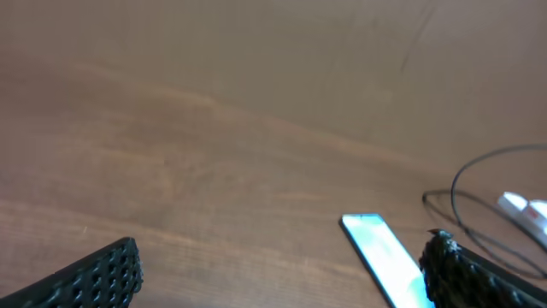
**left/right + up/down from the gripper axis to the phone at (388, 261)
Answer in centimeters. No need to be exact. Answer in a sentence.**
To center the phone at (388, 261) on the tool axis, the gripper moves 14 centimeters right and 20 centimeters down.

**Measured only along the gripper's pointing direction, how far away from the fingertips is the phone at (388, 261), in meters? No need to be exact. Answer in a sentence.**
The gripper's remaining advance to be level with the phone at (388, 261) is 0.18 meters.

